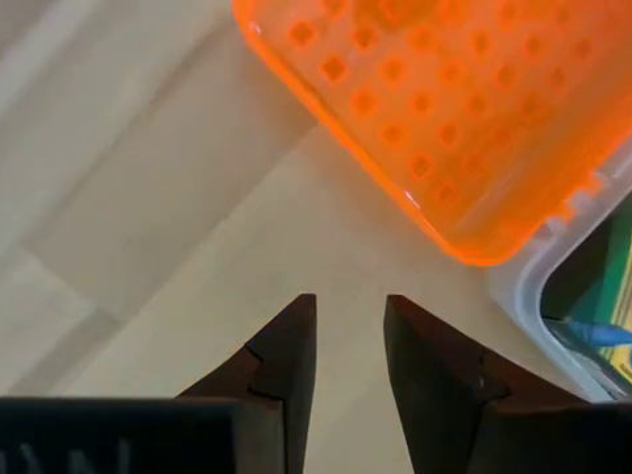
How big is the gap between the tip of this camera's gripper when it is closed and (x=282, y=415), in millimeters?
53

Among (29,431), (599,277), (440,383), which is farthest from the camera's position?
(599,277)

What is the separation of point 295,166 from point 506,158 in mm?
91

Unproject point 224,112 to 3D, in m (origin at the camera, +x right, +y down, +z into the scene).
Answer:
(-0.036, -0.049, 0.168)

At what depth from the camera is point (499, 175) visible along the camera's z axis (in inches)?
7.23

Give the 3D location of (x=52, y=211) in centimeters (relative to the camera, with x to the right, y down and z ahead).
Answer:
(-10.1, -1.0, 16.1)

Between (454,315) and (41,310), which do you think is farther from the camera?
(454,315)

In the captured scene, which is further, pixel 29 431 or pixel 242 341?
pixel 242 341

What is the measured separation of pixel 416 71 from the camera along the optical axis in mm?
173

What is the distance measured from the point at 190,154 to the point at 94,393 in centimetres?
10.4

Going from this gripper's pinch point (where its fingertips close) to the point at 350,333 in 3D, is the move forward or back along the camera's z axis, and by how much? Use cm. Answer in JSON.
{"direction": "forward", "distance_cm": 7.5}

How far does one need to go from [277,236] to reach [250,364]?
0.11m

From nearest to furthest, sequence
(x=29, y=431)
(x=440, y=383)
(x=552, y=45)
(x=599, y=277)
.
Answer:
(x=29, y=431) < (x=440, y=383) < (x=599, y=277) < (x=552, y=45)

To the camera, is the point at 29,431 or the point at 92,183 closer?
the point at 29,431

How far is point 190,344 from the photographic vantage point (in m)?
0.17

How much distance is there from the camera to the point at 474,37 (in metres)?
0.18

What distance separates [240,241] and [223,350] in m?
0.05

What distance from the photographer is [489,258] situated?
0.16 meters

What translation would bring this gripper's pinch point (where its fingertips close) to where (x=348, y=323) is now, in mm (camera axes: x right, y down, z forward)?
(5, 17, 74)

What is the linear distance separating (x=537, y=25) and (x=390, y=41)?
66mm

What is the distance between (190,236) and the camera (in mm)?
170

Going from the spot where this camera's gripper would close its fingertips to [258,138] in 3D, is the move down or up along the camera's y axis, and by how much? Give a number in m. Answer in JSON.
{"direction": "up", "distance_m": 0.059}

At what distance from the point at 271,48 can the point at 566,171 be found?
0.13m

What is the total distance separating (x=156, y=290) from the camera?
0.557 ft

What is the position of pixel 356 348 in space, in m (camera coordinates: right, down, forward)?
(0.017, 0.048, 0.185)

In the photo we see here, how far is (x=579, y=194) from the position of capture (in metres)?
0.16

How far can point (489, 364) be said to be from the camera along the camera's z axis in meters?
0.07
